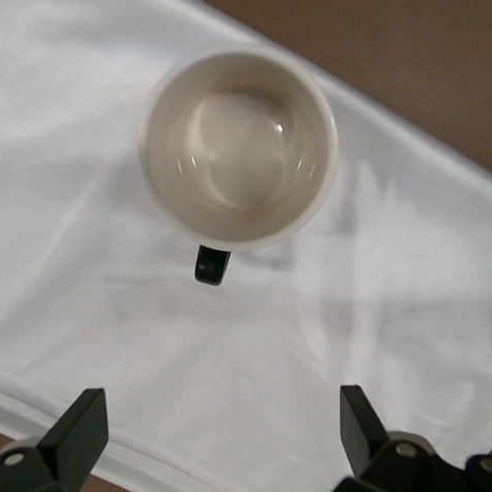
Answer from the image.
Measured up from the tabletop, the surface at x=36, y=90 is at zero centimetres.
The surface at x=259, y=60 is four centimetres above the tabletop.
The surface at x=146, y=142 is seven centimetres above the tabletop.
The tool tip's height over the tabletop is fourteen centimetres.
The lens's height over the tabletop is twenty-eight centimetres.
